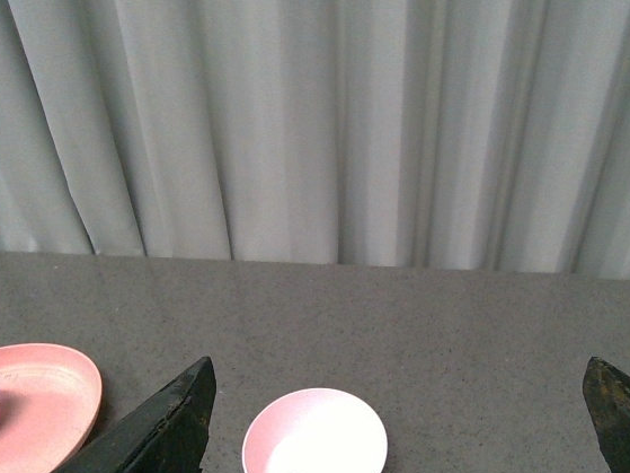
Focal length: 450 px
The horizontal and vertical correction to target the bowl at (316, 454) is 4.3 centimetres left and 29.0 centimetres down.
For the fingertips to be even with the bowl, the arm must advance 19.8 centimetres.
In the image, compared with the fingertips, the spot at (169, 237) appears higher.
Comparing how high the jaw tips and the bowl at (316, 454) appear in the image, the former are higher.
